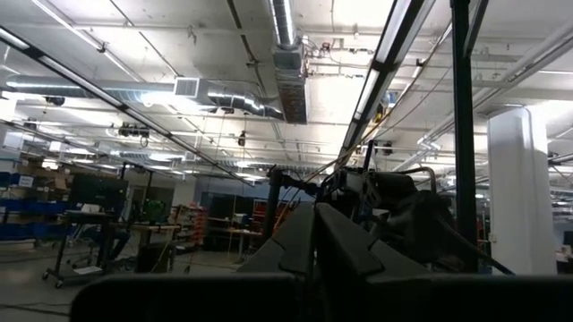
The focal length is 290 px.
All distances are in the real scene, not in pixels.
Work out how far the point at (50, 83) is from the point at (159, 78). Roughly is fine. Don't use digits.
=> one hundred thirty centimetres
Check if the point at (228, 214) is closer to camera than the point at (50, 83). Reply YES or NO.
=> NO
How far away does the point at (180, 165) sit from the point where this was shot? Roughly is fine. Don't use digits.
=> five hundred forty-nine centimetres
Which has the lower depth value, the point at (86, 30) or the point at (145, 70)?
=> the point at (86, 30)
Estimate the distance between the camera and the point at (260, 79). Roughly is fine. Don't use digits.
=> three hundred fifty-four centimetres
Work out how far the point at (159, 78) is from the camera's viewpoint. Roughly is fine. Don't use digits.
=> three hundred sixty-nine centimetres
